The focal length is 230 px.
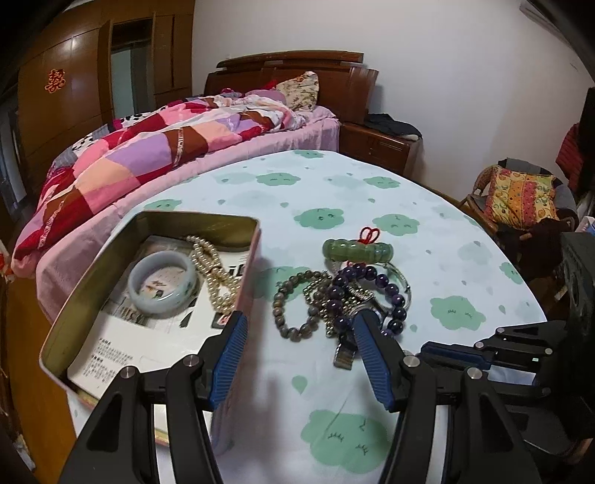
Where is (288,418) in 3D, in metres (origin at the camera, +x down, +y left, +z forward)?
(0.117, 0.006, 0.120)

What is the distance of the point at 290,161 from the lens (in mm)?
424

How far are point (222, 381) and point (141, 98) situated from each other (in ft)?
12.776

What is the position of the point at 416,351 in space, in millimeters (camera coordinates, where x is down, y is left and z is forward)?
(91, -101, 160)

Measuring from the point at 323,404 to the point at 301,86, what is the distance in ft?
6.291

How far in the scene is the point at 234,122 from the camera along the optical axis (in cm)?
105.9

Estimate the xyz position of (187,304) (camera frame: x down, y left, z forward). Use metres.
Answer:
(0.055, 0.098, 0.183)

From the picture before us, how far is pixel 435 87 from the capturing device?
1.194m

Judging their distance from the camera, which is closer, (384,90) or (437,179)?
(384,90)

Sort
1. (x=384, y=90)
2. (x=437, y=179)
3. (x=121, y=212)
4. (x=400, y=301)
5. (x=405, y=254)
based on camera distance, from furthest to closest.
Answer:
(x=437, y=179) > (x=384, y=90) > (x=121, y=212) > (x=405, y=254) > (x=400, y=301)

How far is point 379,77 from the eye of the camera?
1.407 m

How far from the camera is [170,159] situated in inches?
29.70

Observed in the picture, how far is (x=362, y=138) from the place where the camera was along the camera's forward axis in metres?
1.463

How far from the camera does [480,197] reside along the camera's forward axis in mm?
876

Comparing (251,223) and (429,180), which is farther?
(429,180)

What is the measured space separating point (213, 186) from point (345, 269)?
10.27 inches

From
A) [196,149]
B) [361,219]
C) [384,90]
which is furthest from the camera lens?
[384,90]

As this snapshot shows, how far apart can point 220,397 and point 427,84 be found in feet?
6.530

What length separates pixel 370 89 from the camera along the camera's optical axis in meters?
1.395

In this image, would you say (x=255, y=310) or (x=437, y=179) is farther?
(x=437, y=179)

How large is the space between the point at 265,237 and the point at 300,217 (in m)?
0.057

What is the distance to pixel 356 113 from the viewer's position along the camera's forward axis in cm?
149.2

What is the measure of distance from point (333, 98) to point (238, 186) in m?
1.610
